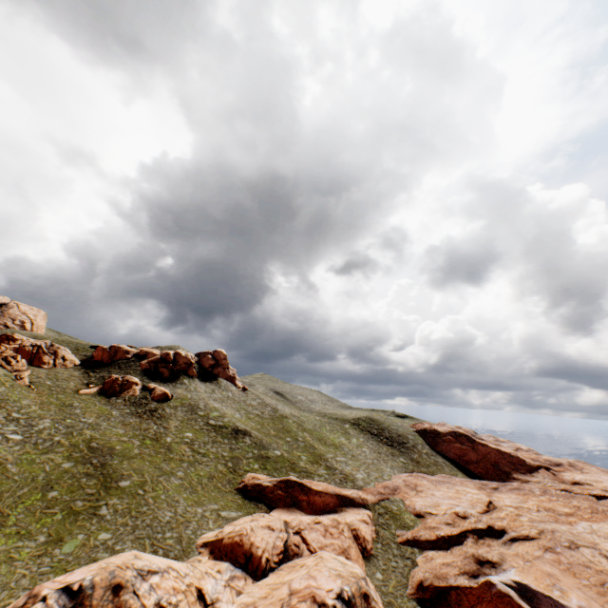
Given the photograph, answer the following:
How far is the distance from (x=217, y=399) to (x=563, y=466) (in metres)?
80.0

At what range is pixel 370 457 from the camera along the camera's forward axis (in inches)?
2313

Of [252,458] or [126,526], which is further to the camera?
[252,458]

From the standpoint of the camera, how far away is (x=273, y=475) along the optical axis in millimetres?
44406

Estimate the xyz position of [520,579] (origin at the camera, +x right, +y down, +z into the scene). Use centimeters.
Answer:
(1918, 2441, 2698)

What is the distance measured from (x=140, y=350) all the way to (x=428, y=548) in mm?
63044

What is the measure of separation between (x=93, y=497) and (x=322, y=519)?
2404 cm

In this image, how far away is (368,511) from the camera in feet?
133

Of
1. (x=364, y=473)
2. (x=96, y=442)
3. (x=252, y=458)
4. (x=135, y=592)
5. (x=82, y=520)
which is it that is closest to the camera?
(x=135, y=592)

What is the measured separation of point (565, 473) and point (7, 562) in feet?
305

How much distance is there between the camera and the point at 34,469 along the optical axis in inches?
1271

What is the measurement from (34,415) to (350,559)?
43.9 meters

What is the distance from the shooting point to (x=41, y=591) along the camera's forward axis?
16766 millimetres

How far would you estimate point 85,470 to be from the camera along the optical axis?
3428cm

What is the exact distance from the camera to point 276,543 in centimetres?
2919

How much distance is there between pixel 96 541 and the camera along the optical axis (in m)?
26.2

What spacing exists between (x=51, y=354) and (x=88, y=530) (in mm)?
42965

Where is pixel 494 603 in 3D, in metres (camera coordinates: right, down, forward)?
(16.02, 25.20, 25.56)

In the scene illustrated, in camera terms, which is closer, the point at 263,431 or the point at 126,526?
the point at 126,526

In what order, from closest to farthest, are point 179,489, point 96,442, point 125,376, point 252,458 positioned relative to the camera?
point 179,489
point 96,442
point 252,458
point 125,376

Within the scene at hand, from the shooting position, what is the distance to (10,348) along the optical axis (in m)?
53.4

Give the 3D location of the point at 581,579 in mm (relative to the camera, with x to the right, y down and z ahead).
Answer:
(27008, 26823, 29547)

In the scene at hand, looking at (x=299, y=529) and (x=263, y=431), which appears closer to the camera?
(x=299, y=529)
